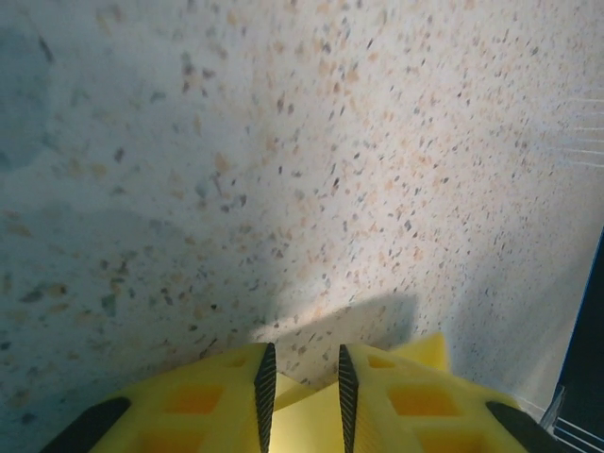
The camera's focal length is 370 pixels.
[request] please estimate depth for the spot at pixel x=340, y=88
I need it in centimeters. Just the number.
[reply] 9.5
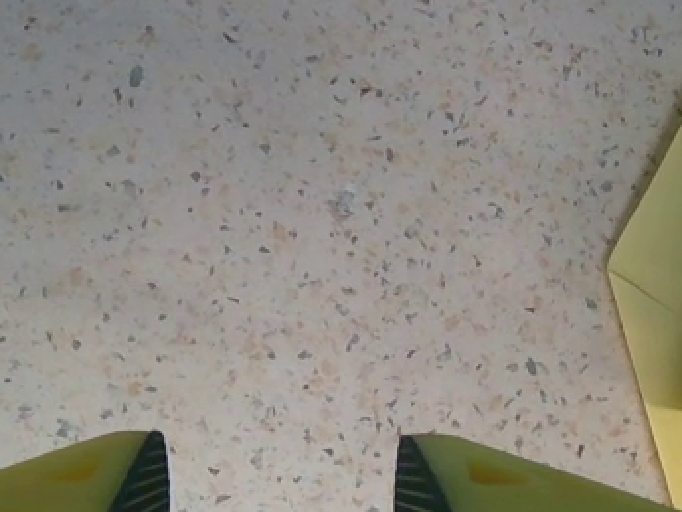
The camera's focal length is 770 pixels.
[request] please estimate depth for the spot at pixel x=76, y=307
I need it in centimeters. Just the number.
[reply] 18.8
